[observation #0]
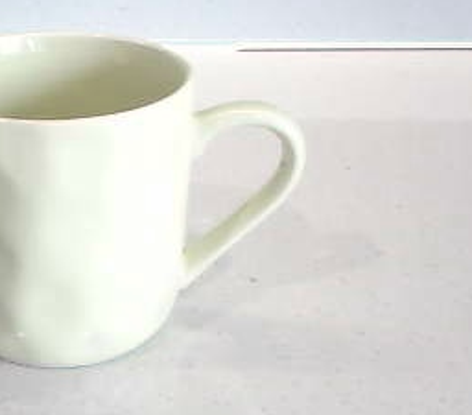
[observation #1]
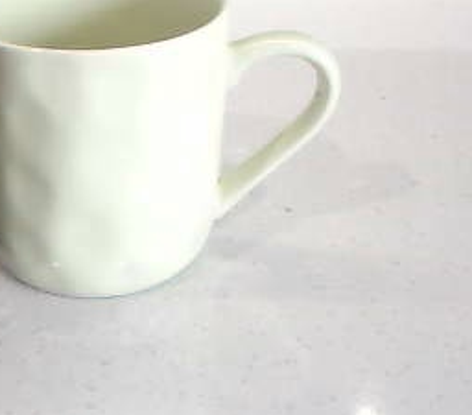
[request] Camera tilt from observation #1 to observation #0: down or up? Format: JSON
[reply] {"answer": "up"}
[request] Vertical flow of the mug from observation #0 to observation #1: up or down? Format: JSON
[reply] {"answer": "up"}
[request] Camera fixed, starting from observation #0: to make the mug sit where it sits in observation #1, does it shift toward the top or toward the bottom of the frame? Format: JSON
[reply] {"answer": "toward the top"}
